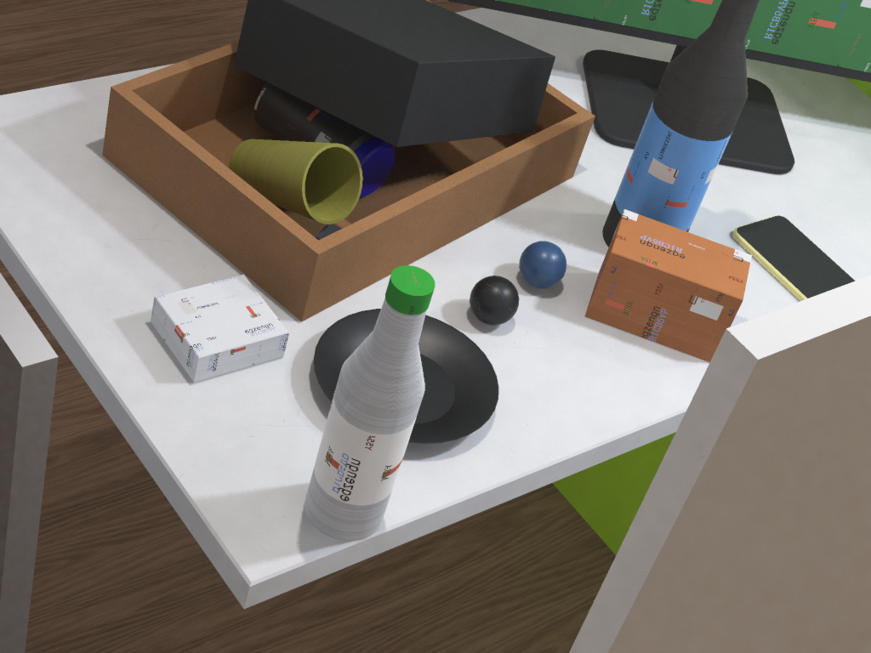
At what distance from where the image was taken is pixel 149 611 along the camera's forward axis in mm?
2168

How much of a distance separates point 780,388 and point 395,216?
690mm

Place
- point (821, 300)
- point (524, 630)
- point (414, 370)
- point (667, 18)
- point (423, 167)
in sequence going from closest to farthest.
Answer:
point (821, 300) < point (414, 370) < point (423, 167) < point (667, 18) < point (524, 630)

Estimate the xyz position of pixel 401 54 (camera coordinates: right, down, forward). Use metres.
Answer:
(-0.029, -0.227, 1.346)

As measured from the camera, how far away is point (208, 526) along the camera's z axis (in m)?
1.164

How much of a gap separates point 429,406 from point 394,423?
0.654ft

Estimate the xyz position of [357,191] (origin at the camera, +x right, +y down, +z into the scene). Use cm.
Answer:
(-6.7, -11.7, 139.4)

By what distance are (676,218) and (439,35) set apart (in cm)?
27.3

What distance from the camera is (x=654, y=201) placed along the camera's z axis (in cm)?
146.6

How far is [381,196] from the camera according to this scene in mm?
1493

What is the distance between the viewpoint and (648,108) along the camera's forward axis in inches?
67.09

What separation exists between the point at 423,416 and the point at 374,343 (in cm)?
22.1

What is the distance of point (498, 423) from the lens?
1.312 metres

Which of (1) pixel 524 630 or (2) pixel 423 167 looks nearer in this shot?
(2) pixel 423 167

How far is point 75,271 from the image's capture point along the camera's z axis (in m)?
1.325

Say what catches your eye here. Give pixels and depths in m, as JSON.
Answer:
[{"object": "bottle", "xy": [372, 415], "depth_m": 1.096}, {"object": "ball", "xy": [543, 264], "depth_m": 1.423}]

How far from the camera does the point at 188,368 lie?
1.265 m

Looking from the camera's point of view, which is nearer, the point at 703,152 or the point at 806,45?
the point at 703,152
